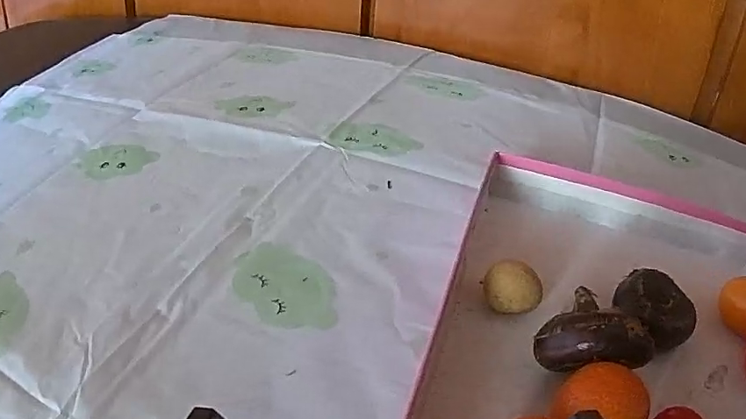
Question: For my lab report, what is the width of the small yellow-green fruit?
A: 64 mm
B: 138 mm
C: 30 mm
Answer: C

